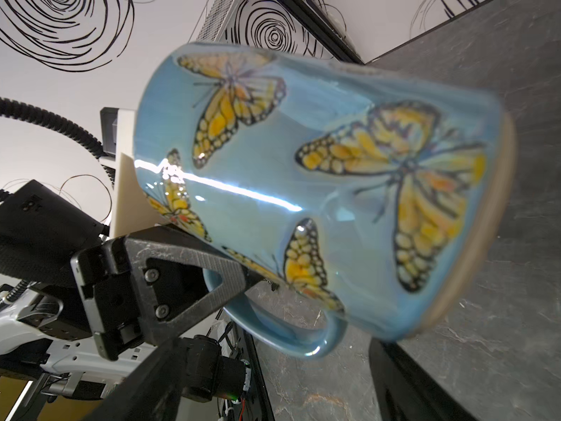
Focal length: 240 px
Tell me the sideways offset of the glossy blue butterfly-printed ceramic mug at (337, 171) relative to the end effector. 15 millimetres to the right
